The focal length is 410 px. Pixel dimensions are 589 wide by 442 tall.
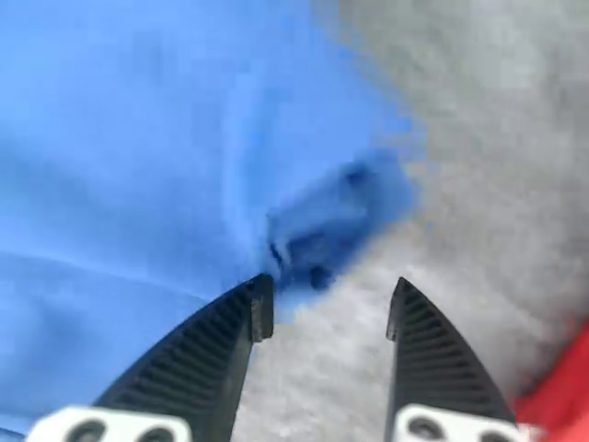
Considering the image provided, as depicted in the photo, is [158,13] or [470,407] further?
[158,13]

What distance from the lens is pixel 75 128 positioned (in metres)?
0.119

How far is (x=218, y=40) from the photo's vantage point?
0.354 feet

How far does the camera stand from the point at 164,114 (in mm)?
117

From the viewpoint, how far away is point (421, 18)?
105 millimetres

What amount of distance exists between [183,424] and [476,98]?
0.105 m

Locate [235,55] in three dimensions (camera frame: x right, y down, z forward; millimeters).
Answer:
(-18, -44, 109)

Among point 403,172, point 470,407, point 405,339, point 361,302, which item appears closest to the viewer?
point 470,407

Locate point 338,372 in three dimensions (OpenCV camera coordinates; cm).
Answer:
(1.3, 5.8, 15.9)

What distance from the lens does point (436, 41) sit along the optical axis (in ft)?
0.351

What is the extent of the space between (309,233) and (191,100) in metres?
0.053

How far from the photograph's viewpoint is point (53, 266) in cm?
13.8

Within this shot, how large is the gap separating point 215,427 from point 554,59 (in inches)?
4.71

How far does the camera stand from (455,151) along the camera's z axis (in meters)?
0.120

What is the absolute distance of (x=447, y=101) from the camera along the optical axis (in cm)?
11.4

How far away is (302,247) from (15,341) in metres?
0.114

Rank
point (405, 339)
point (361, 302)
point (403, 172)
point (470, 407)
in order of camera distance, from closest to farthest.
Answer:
point (470, 407)
point (405, 339)
point (403, 172)
point (361, 302)

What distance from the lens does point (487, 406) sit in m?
0.081

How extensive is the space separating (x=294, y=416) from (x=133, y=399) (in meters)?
0.106

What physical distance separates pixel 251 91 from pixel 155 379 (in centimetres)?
7.5

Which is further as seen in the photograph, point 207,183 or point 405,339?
point 207,183

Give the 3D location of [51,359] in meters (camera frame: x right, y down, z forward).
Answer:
(-0.096, 0.053, 0.158)
